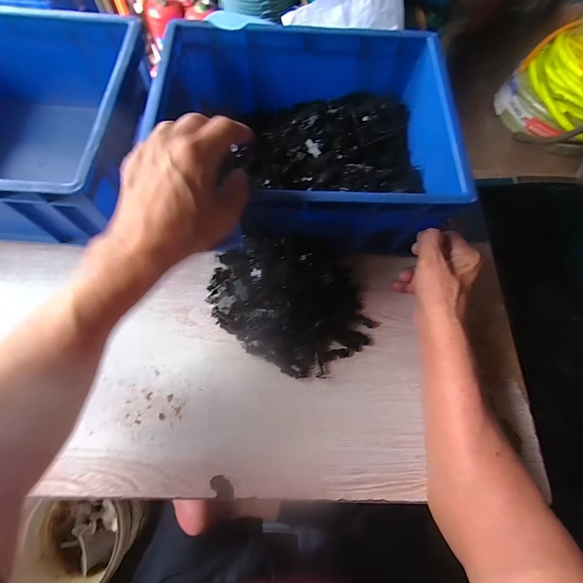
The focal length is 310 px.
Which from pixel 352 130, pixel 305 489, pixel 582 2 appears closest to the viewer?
pixel 305 489

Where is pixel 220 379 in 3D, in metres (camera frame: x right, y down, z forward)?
(-0.083, 0.102, 0.361)

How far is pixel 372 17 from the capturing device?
1008mm

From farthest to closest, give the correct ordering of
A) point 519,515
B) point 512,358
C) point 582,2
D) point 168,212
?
1. point 582,2
2. point 512,358
3. point 519,515
4. point 168,212

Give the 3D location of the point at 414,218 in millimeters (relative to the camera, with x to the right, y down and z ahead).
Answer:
(131, -78, 331)

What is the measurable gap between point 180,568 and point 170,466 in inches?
9.59

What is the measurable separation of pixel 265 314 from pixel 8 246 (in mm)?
348

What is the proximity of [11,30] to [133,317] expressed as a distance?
42.2 cm

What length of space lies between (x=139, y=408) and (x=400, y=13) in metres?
1.401

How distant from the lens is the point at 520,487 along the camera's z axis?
0.261m

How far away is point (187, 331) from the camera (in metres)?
0.378

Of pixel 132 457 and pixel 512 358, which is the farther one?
pixel 512 358

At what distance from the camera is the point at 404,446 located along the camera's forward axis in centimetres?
34.2

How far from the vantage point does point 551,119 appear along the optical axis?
1.493 meters

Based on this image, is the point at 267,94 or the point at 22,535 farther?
the point at 22,535

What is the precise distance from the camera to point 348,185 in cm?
39.1

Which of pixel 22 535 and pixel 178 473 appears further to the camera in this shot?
pixel 22 535

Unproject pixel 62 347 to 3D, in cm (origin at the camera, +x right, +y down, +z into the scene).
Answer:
(-15.4, 3.7, 20.8)

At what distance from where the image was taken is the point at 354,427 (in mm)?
352

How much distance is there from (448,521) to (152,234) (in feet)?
1.164

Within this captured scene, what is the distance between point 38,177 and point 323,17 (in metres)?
1.044

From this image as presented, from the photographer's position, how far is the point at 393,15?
3.458ft

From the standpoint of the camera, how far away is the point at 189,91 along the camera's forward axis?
44.6cm
